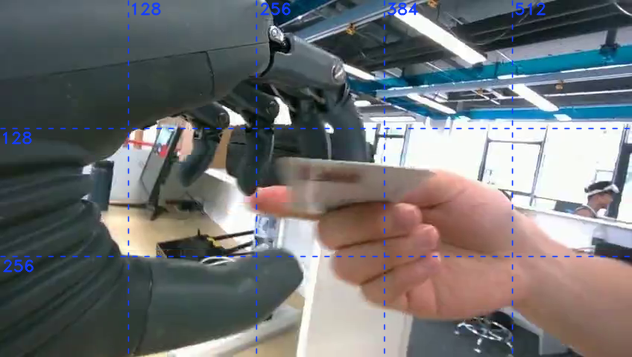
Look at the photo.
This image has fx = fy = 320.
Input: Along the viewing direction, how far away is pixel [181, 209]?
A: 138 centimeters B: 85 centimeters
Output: A
